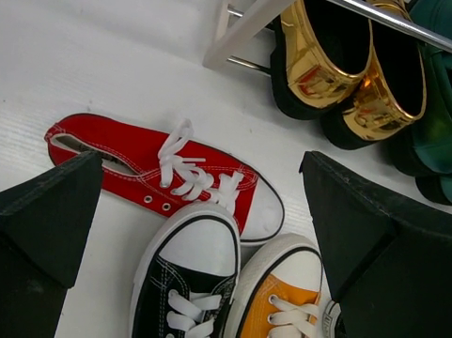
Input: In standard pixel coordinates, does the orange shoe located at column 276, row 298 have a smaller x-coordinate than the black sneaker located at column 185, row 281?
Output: no
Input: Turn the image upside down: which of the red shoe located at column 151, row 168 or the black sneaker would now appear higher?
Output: the black sneaker
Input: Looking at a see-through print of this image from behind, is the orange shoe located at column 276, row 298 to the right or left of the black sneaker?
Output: left
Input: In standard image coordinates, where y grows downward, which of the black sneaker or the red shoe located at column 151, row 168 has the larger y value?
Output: the black sneaker
